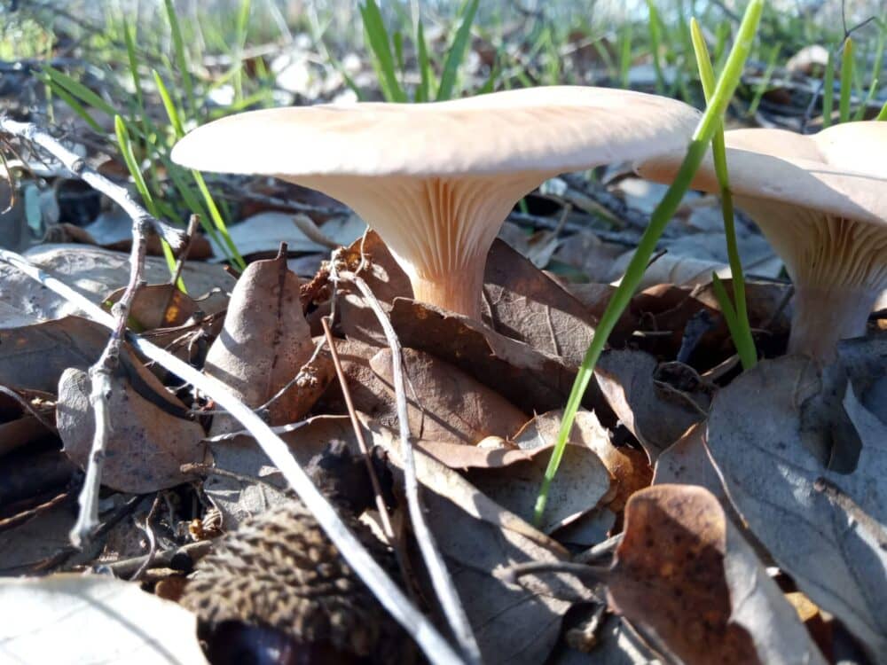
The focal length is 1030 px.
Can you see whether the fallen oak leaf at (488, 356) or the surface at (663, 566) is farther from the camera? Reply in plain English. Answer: I'd go with the fallen oak leaf at (488, 356).
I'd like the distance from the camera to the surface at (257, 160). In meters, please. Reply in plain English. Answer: That's 0.118 metres.
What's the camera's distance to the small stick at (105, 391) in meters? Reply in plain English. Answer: Close to 0.123 metres.
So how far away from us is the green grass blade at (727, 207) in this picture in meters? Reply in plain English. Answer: The camera is 0.138 metres from the green grass blade at (727, 207).
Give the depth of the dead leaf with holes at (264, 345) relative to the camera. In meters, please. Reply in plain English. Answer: 0.145 metres, roughly.
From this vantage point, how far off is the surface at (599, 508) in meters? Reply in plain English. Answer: Approximately 0.126 metres.
